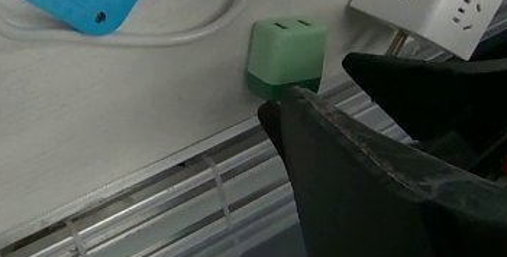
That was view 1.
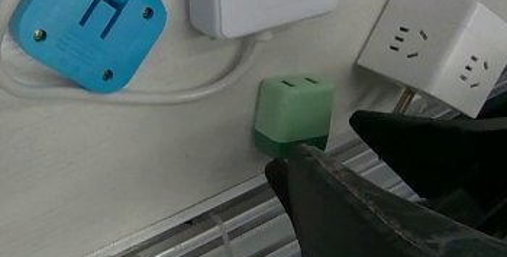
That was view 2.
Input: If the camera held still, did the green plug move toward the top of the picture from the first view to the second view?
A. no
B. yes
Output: A
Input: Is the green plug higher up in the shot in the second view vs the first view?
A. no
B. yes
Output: A
